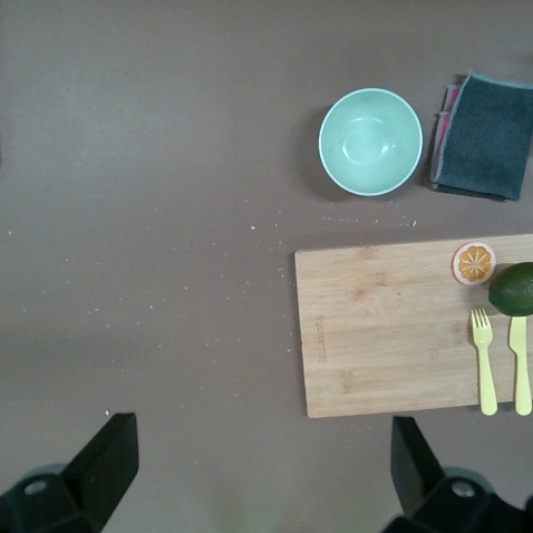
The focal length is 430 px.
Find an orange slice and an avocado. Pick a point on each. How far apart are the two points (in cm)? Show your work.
Orange slice: pixel (474, 261), depth ≈ 55.8 cm
Avocado: pixel (525, 287), depth ≈ 51.1 cm
Difference in the image plane ≈ 5.3 cm
Depth difference = 55.8 − 51.1 = 4.7 cm
Distance = √(difference in the image plane² + depth difference²) = √(5.3² + 4.7²) = 7.1 cm
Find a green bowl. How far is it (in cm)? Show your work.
Location: (369, 134)
Edge pixels: (370, 88), (370, 195)
Apparent size = 195 − 88 = 107 px
True size ≈ 12.3 cm
Depth = focal length × true size ÷ apparent size = 430 × 12.3 ÷ 107 = 49.4 cm
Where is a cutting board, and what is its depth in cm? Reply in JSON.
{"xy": [385, 309], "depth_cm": 57.4}
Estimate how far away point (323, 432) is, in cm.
62.5
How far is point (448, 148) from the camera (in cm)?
53.1
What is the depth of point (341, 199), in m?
0.559
